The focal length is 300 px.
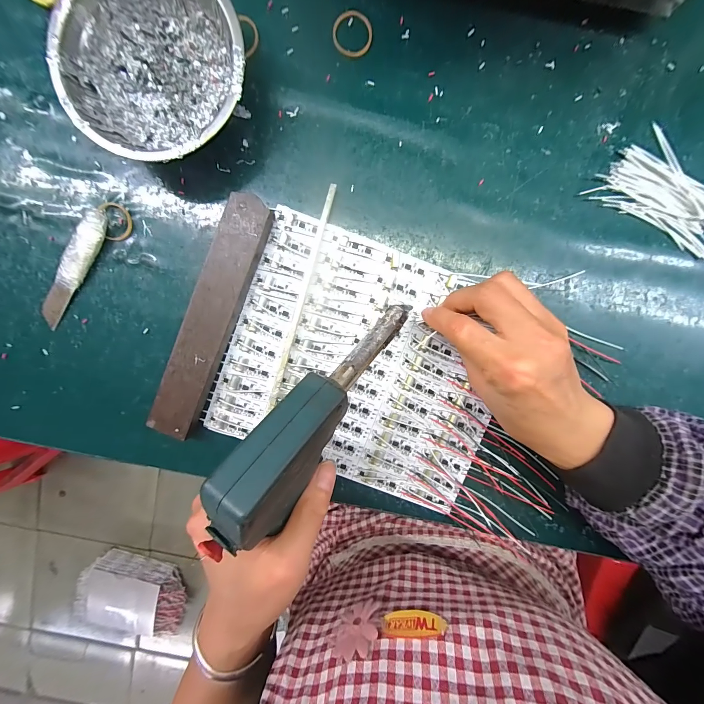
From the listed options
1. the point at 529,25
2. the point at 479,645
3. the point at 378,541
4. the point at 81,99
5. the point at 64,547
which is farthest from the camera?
the point at 64,547

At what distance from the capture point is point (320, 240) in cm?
24.4

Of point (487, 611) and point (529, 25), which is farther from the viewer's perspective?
point (529, 25)

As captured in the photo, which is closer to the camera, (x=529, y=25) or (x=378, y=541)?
(x=529, y=25)

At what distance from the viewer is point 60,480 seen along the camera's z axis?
3.811 ft

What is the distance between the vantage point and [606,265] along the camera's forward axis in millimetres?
252

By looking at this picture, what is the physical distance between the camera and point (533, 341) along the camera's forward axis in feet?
0.572

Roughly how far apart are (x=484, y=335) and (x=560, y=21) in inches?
10.01

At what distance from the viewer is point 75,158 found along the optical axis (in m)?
0.240

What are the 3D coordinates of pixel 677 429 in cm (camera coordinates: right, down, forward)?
(21.4, 5.1, 20.0)

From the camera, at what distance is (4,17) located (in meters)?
0.230

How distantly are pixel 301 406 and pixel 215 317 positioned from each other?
0.420 ft

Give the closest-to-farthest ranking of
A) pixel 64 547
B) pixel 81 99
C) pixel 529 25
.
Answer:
1. pixel 81 99
2. pixel 529 25
3. pixel 64 547

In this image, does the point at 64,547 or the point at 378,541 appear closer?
the point at 378,541

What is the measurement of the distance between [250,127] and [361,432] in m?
0.263

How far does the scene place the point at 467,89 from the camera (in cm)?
23.5

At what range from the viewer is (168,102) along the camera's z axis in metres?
0.230

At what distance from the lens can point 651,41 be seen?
23.3cm

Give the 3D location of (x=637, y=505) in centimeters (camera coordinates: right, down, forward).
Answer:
(18.1, 9.7, 19.4)

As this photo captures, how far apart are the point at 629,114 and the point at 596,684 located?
0.381 metres

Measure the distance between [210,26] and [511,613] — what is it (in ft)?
1.490

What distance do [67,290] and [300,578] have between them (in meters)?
0.284

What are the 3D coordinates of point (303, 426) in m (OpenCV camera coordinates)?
(-0.024, 0.037, 0.150)
